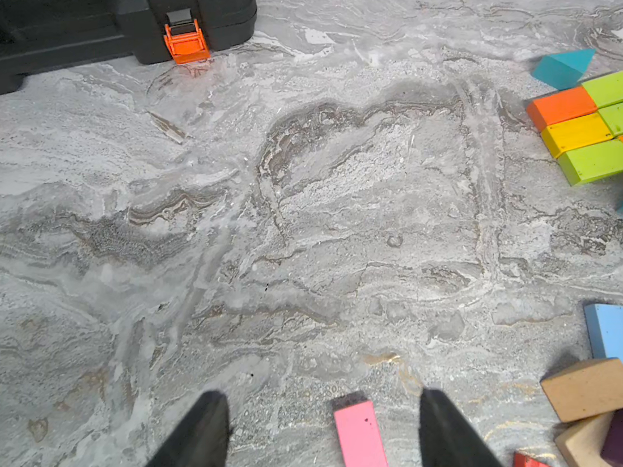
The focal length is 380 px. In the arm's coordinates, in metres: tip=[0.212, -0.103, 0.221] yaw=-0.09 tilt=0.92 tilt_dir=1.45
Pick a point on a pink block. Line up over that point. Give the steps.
Pink block: at (363, 457)
Going straight down, the gripper lands at: (313, 400)
Offset right in the picture ~ 0.035 m
Offset up in the picture ~ -0.033 m
Picture right, in the arm's axes = (cos(yaw), sin(yaw)) = (cos(-0.09), sin(-0.09)) = (0.996, -0.090)
Picture up, in the arm's axes = (-sin(yaw), cos(yaw)) = (0.090, 0.996)
Move = offset right * picture right + offset up * picture up = 0.035 * (0.996, -0.090) + (-0.033) * (0.090, 0.996) = (0.032, -0.036) m
Goal = tip + move = (0.212, -0.103) + (0.032, -0.036) = (0.244, -0.139) m
Distance to move = sqrt(0.032**2 + (-0.036)**2) = 0.048 m
Lined up before moving (within 0.02 m)? 0.048 >= 0.02, so no
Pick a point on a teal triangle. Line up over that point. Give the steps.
Teal triangle: at (561, 67)
Going straight down, the gripper lands at: (313, 400)
Offset right in the picture ~ 0.252 m
Offset up in the picture ~ 0.289 m
Picture right, in the arm's axes = (cos(yaw), sin(yaw)) = (cos(-0.09), sin(-0.09)) = (0.996, -0.090)
Picture up, in the arm's axes = (-sin(yaw), cos(yaw)) = (0.090, 0.996)
Move = offset right * picture right + offset up * picture up = 0.252 * (0.996, -0.090) + 0.289 * (0.090, 0.996) = (0.277, 0.265) m
Goal = tip + move = (0.212, -0.103) + (0.277, 0.265) = (0.489, 0.162) m
Distance to move = sqrt(0.277**2 + 0.265**2) = 0.383 m
Lined up before moving (within 0.02 m)? 0.383 >= 0.02, so no
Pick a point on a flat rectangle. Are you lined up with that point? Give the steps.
Flat rectangle: at (600, 130)
Going straight down, the gripper lands at: (313, 400)
Offset right in the picture ~ 0.277 m
Offset up in the picture ~ 0.222 m
Picture right, in the arm's axes = (cos(yaw), sin(yaw)) = (cos(-0.09), sin(-0.09)) = (0.996, -0.090)
Picture up, in the arm's axes = (-sin(yaw), cos(yaw)) = (0.090, 0.996)
Move = offset right * picture right + offset up * picture up = 0.277 * (0.996, -0.090) + 0.222 * (0.090, 0.996) = (0.296, 0.196) m
Goal = tip + move = (0.212, -0.103) + (0.296, 0.196) = (0.508, 0.093) m
Distance to move = sqrt(0.296**2 + 0.196**2) = 0.355 m
Lined up (within 0.02 m)? 0.355 >= 0.02, so no
